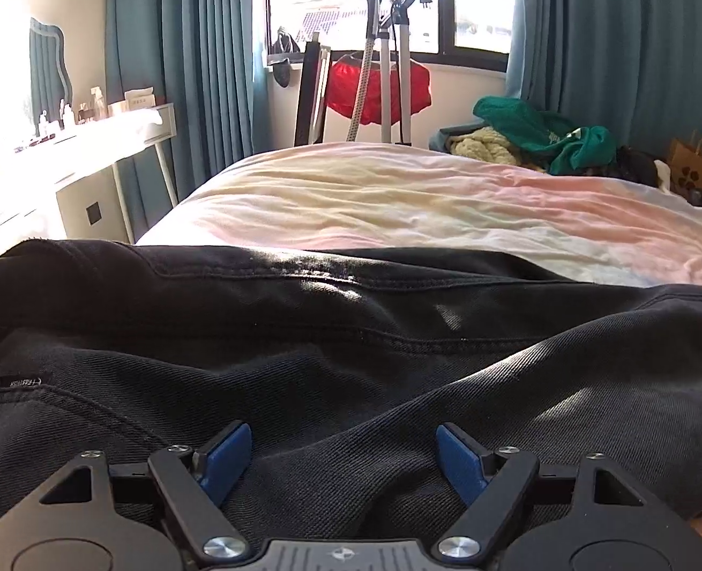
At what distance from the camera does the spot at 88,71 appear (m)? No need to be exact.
1.4 m

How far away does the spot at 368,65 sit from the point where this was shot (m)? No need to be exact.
1.1 m

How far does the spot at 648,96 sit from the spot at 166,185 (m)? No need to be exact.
2.3 m

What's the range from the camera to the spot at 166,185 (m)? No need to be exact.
1.7 m

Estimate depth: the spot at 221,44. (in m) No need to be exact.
1.5 m

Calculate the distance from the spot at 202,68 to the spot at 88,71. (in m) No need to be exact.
0.6 m

